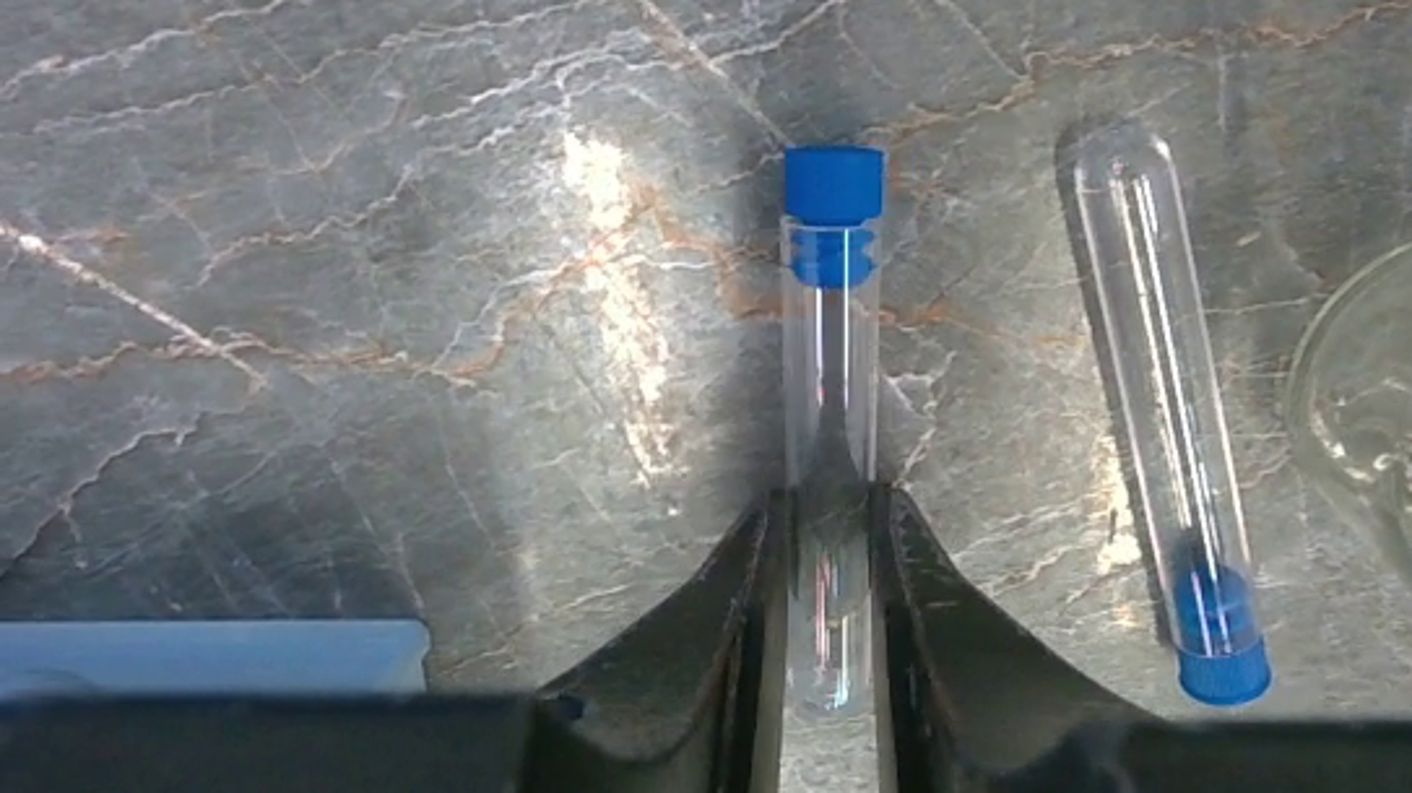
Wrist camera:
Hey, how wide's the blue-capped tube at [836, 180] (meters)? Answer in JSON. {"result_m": 0.013}
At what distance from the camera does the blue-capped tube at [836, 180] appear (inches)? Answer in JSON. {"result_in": 5.0}
